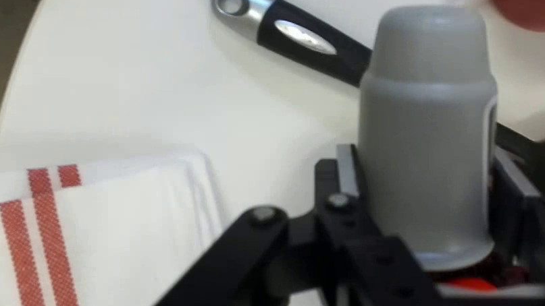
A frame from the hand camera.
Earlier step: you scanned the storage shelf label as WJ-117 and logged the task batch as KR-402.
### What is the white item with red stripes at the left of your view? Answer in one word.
Cloth

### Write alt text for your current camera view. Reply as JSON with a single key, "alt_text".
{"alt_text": "A black robotic gripper at a grey, bottle-like object above a white table, with a black-handled utensil and a white cloth with red stripes nearby."}

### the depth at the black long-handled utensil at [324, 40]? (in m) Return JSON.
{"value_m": 0.27}

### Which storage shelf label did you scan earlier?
Shelf label WJ-117

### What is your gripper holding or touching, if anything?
It appears to be holding a grey, bottle-like object with a narrower top.

